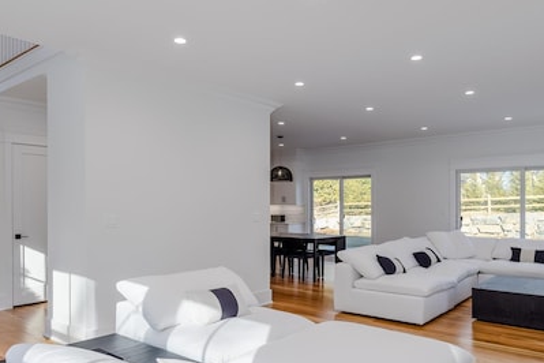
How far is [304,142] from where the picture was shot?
9399mm

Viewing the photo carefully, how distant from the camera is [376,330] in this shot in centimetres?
275

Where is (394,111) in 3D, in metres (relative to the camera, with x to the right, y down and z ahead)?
(1.74, -0.98, 6.27)

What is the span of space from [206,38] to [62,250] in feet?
7.67

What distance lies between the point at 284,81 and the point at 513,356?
3.40m

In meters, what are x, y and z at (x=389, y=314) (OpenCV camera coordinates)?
(1.30, 1.47, 4.77)

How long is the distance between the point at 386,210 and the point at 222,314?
6.79 metres

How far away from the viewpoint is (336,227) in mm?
10224

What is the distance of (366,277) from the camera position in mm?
5148

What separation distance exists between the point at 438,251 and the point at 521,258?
1.16m

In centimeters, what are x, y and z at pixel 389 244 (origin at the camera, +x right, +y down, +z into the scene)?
(156, 84, 577)

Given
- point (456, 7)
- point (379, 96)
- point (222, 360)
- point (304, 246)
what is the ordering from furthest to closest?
1. point (304, 246)
2. point (379, 96)
3. point (456, 7)
4. point (222, 360)

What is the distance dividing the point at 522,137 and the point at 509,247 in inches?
83.2

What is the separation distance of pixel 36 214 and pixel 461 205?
7063 mm

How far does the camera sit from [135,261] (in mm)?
4302

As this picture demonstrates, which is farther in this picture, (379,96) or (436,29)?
(379,96)

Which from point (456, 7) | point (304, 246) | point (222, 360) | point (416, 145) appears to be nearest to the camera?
point (222, 360)

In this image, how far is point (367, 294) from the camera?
197 inches

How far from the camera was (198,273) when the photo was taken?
331cm

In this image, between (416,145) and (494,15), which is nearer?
(494,15)

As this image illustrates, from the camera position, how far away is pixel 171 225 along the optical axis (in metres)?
4.63

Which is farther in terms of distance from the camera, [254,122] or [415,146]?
[415,146]

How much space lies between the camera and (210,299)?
301 centimetres
